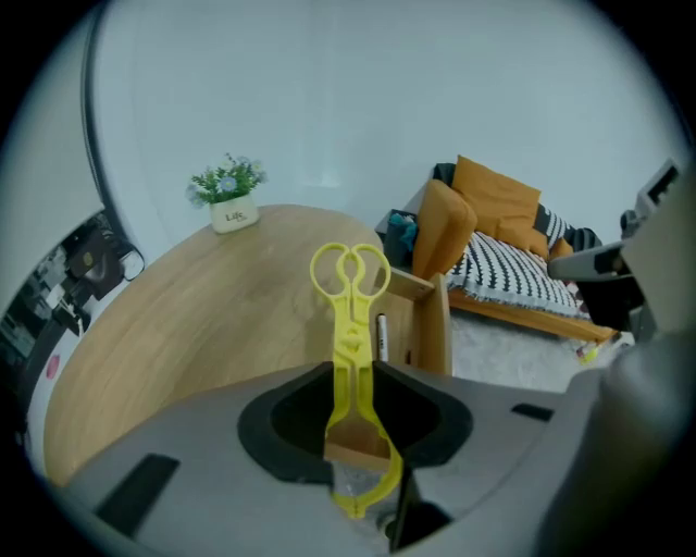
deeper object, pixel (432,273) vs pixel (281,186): pixel (281,186)
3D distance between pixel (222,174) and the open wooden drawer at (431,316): 21 in
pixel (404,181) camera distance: 36 in
